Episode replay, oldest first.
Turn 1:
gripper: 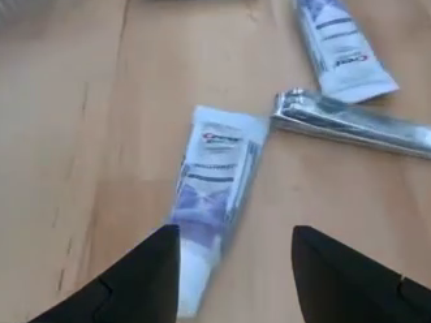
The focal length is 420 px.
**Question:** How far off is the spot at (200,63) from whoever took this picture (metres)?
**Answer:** about 0.24 meters

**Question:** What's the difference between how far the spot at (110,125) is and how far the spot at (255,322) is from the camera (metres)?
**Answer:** about 0.06 meters

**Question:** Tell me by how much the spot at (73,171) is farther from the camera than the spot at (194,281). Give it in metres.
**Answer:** about 0.05 meters

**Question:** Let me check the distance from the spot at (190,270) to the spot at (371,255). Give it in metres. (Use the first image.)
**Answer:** about 0.07 meters

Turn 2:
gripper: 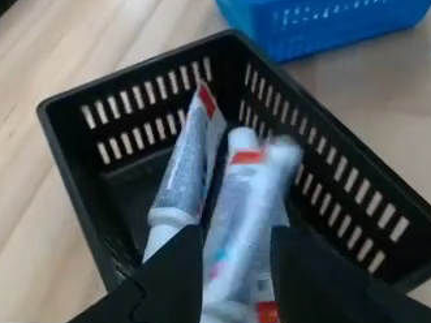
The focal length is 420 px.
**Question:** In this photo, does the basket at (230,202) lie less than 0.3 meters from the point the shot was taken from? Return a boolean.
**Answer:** true

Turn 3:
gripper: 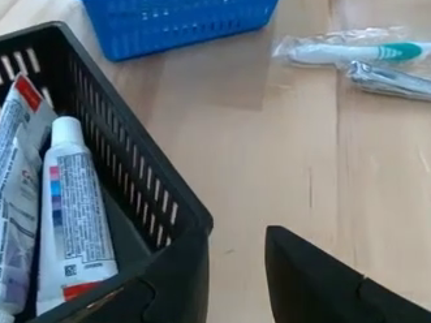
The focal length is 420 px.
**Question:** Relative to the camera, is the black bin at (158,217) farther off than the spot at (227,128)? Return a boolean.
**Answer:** false

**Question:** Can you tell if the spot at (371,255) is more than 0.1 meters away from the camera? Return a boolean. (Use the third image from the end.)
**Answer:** true

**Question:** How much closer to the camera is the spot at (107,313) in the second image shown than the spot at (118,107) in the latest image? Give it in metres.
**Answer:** 0.12 meters

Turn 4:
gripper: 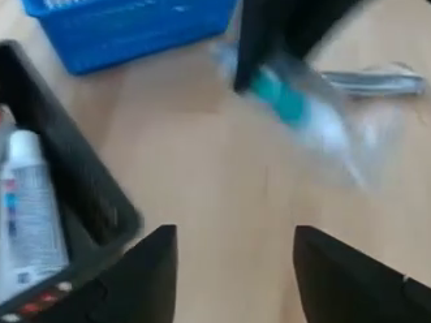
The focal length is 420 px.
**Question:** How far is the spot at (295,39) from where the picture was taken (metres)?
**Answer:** about 0.17 meters

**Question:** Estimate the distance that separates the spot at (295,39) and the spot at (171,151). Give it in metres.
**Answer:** about 0.11 meters

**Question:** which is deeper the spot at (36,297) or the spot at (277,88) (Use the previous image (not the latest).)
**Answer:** the spot at (277,88)

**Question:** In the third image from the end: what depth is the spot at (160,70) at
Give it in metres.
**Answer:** about 0.22 meters

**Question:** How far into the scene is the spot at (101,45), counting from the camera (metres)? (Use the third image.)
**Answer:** about 0.27 meters

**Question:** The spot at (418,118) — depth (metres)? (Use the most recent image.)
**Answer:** about 0.27 meters

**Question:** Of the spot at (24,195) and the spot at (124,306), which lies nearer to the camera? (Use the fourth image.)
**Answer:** the spot at (124,306)

